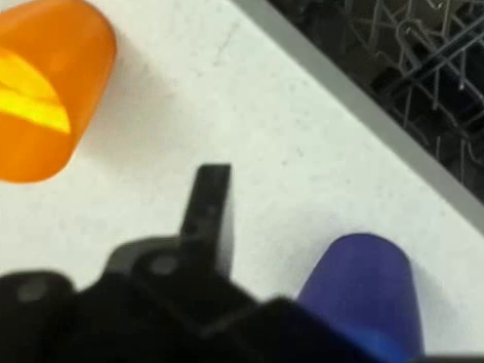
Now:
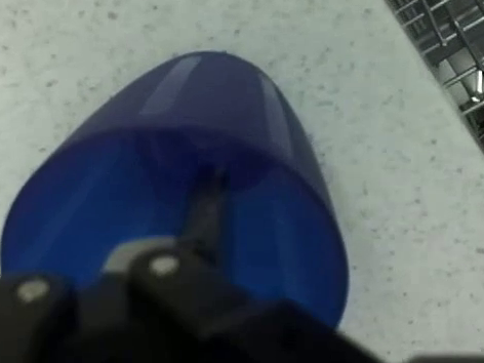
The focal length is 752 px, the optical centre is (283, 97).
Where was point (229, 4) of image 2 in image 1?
[366, 212]
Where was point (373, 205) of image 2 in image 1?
[465, 304]
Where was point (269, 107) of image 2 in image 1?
[385, 285]
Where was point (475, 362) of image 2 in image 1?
on the gripper
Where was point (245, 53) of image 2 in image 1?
[379, 233]
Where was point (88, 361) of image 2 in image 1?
on the gripper
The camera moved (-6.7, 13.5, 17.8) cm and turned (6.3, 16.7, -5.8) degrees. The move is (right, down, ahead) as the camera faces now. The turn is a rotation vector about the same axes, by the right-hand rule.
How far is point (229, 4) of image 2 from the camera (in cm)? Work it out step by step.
In image 1: (366, 212)
Lens distortion: small
Corrected for the turn = (366, 212) rotated by (-6.3, -16.7, 5.8) degrees = (127, 298)
Shift in y = 298 − 4 = 294 px
Pixels from centre = 298 − 97 = 201 px
Depth = (focal length × move down − pixels from centre × move ahead) ÷ shift = (752 × 13.5 − 201 × 17.8) ÷ 294 = (10152 − 3577.8) ÷ 294 = 6574.2 ÷ 294 = 22.4 cm
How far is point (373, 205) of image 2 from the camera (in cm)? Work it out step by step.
In image 1: (465, 304)
Lens distortion: small
Corrected for the turn = (465, 304) rotated by (-6.3, -16.7, 5.8) degrees = (219, 397)
Shift in y = 397 − 205 = 192 px
Pixels from centre = 397 − 97 = 300 px
Depth = (focal length × move down − pixels from centre × move ahead) ÷ shift = (752 × 13.5 − 300 × 17.8) ÷ 192 = (10152 − 5340) ÷ 192 = 4812 ÷ 192 = 25.1 cm
